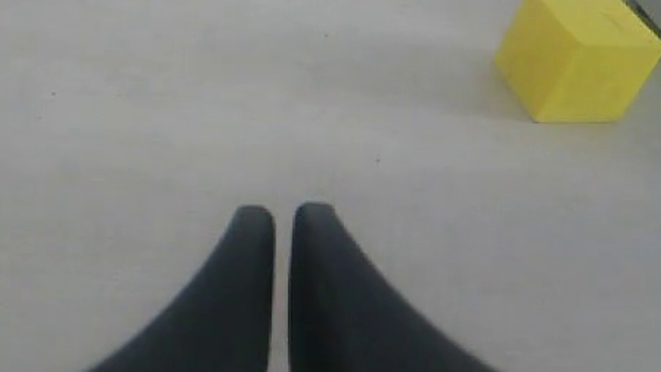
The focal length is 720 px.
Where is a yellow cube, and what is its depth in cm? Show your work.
Location: (578, 56)
Edges: (516, 19), (635, 94)
Span in the image = sqrt((635 - 516)^2 + (94 - 19)^2) = 141 px
True span ≈ 8.3 cm
Depth = focal length * true span / span in the image = 720 * 8.3 / 141 = 42.4 cm
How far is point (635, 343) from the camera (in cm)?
32.3
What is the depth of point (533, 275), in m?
0.342
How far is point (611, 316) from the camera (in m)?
0.332
